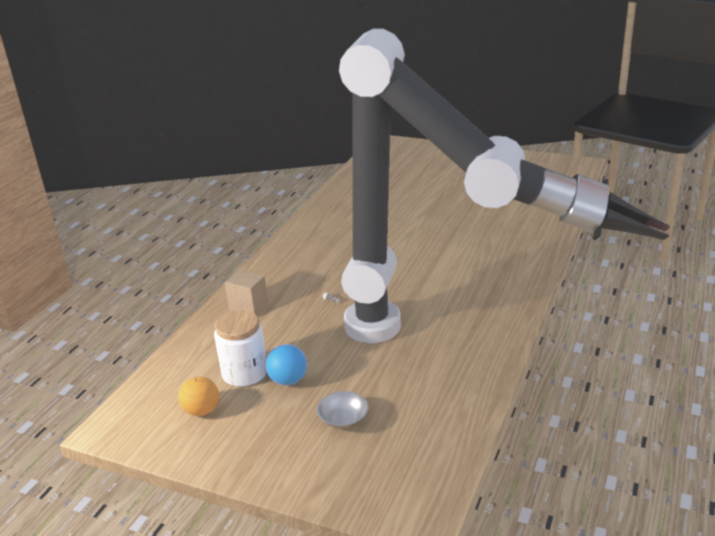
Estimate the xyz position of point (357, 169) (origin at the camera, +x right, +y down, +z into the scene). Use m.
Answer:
(-0.001, -0.172, 1.412)

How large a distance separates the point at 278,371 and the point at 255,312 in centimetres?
25.3

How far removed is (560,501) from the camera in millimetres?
2081

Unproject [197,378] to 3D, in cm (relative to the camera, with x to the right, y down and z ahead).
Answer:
(-27.8, 19.2, 141.3)

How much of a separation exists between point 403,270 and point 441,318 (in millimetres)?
203

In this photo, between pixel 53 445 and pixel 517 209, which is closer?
pixel 517 209

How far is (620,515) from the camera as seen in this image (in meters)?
2.031

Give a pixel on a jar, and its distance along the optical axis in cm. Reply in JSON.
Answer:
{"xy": [240, 347], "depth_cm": 143.3}

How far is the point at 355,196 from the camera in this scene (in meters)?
1.444

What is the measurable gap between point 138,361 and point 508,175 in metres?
1.788

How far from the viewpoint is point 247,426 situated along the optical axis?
1.393 m

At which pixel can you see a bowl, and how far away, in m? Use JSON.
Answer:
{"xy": [342, 409], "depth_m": 1.410}

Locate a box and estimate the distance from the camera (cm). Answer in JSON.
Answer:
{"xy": [247, 292], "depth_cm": 163.9}

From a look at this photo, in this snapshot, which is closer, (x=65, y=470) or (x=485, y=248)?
(x=485, y=248)

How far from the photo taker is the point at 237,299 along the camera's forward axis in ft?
5.459

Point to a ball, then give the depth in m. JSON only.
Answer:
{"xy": [286, 364], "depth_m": 1.436}

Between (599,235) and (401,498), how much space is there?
519 millimetres

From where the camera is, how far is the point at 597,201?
1294mm

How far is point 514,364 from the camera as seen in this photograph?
1.494m

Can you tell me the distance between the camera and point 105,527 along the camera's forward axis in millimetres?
2094

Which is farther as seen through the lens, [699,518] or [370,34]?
[699,518]
